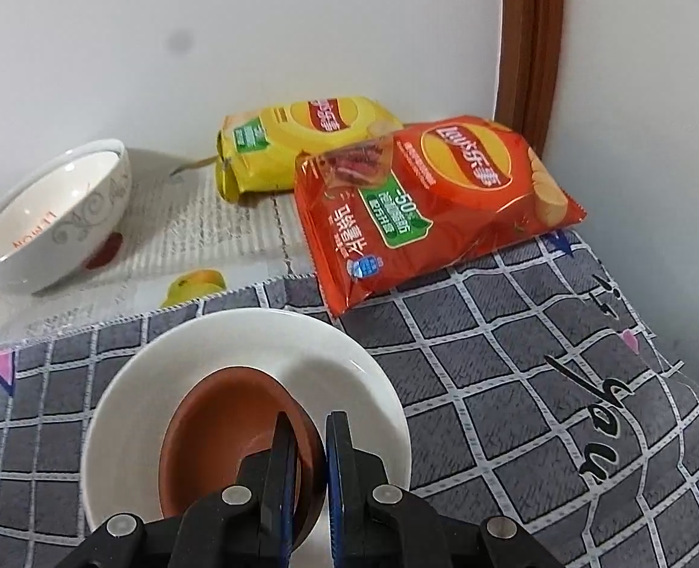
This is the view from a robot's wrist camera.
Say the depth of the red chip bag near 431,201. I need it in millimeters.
213 millimeters
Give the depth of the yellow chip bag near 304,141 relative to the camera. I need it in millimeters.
293 millimeters
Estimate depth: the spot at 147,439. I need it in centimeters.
12.8 centimeters
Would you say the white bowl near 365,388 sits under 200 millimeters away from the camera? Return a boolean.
True
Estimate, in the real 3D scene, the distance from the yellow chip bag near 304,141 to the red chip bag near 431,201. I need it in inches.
5.4 inches
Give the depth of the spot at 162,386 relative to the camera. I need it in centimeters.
13.8 centimeters
